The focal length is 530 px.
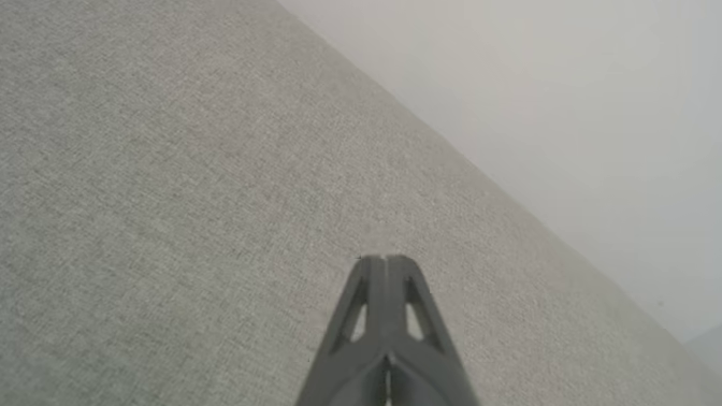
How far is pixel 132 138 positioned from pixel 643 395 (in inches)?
13.84

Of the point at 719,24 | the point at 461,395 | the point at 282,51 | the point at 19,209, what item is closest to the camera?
the point at 461,395

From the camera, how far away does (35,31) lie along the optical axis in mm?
240

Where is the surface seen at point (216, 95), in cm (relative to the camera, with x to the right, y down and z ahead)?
(-7.6, -5.8, 28.2)

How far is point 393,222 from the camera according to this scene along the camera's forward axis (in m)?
0.301

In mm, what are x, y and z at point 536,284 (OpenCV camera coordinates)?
(122, 56, 362)

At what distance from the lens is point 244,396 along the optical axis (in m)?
0.189

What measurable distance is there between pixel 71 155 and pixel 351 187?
0.141 metres

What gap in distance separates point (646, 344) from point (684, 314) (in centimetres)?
46.0

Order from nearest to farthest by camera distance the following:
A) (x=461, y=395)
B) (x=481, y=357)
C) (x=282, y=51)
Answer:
(x=461, y=395) < (x=481, y=357) < (x=282, y=51)

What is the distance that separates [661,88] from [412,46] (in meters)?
0.298

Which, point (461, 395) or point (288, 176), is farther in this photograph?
point (288, 176)

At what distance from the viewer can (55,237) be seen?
0.600 ft

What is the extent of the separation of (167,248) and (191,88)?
0.104 meters

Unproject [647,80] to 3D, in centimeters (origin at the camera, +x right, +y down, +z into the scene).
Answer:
(33.5, -14.4, 58.9)

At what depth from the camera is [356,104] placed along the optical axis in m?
0.381

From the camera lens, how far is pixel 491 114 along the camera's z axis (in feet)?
2.113

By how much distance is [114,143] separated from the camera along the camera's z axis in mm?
222

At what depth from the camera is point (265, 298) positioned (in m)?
0.218

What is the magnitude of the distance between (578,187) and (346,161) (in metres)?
0.476

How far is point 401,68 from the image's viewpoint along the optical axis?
629 millimetres

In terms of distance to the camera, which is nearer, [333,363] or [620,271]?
[333,363]
